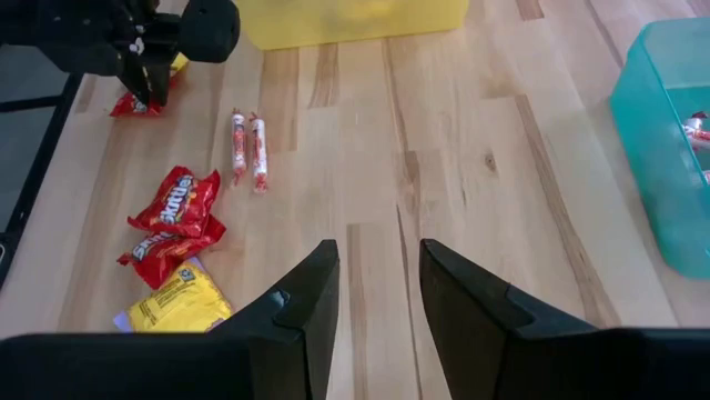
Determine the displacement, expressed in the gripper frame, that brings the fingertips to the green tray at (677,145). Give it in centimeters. 20.2 centimetres to the right, 0.6 centimetres up and 13.6 centimetres forward
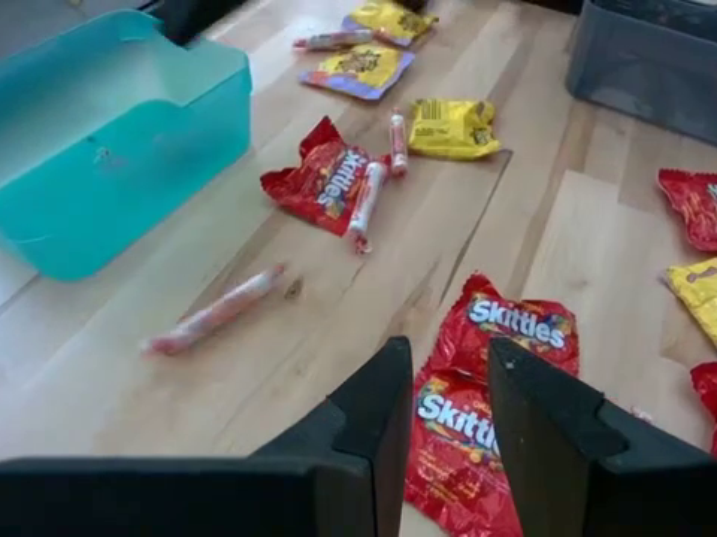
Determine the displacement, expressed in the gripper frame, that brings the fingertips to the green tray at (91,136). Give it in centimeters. 25.0 centimetres to the left, 2.9 centimetres up and 27.8 centimetres forward
